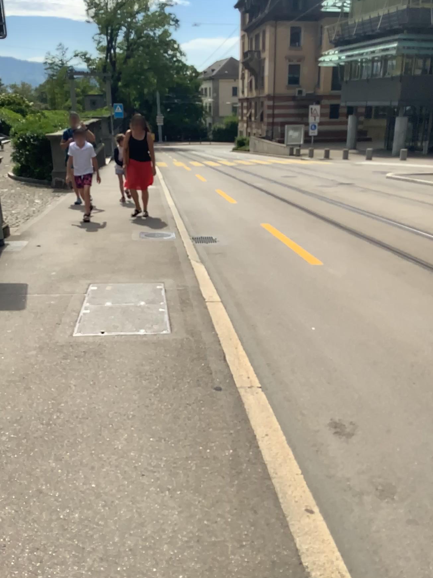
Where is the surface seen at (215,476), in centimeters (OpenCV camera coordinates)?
(-1, 84, 233)

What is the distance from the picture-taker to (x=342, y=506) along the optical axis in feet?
7.43

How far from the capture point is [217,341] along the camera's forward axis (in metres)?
3.84

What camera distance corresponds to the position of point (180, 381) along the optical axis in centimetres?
320

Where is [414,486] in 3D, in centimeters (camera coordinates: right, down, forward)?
(90, 90, 239)

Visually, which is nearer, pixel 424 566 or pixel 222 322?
pixel 424 566

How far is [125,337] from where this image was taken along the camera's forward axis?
3.88m

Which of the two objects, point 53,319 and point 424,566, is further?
point 53,319

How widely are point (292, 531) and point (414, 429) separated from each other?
1.16 metres

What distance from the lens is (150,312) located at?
4.43 meters

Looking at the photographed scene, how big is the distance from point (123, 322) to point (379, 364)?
198 centimetres

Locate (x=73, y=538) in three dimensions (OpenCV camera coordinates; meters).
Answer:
(-0.53, 0.93, 1.95)

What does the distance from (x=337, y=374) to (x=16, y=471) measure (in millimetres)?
2077

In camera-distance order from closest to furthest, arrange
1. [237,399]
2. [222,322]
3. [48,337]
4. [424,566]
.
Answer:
[424,566], [237,399], [48,337], [222,322]

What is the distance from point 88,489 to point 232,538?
2.17 feet

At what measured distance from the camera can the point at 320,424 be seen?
2896 mm

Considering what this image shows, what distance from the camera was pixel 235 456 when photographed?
248 cm

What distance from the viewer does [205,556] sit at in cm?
189

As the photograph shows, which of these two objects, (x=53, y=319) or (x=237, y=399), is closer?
(x=237, y=399)

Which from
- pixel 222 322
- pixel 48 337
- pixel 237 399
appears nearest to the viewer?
pixel 237 399

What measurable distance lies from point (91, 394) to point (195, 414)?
0.64 m

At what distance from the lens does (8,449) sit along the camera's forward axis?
2.49m

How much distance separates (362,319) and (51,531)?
10.3 ft
